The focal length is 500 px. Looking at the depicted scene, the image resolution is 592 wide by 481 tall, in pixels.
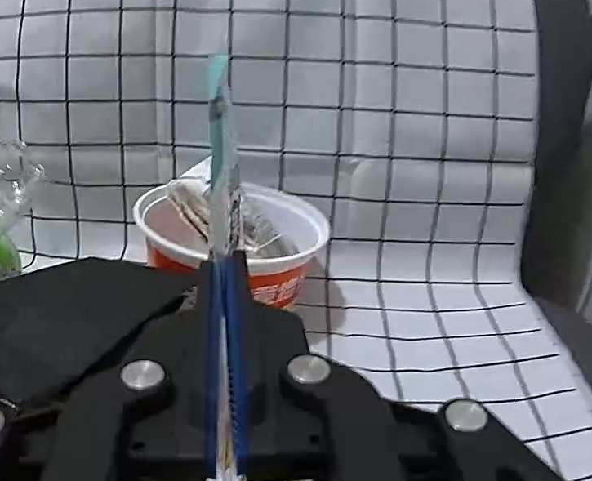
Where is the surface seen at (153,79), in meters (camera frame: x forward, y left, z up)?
(0.392, 0.117, 0.133)

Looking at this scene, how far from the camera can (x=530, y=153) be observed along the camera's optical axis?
42.0 centimetres

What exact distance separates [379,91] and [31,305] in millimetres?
312

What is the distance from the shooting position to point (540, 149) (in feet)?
1.38

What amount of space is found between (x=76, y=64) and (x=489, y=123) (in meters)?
0.36

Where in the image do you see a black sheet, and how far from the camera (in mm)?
(44, 330), 245 mm

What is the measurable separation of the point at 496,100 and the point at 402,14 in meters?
0.11

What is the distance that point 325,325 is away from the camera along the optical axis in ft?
1.29

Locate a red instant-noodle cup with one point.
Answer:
(264, 256)

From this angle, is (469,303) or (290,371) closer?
(290,371)

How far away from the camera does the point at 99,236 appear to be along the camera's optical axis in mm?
450

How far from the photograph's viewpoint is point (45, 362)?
0.731ft

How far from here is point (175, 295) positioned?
289mm

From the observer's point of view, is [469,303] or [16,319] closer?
[16,319]

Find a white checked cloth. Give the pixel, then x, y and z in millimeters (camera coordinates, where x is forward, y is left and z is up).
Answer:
[420, 93], at (407, -108, 120)

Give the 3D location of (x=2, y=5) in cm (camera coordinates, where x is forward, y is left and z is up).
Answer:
(35.6, 25.9, 20.4)

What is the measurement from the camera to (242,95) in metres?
0.40

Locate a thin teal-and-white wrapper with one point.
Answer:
(221, 142)

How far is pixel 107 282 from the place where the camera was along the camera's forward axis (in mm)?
292

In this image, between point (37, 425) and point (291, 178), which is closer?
point (37, 425)
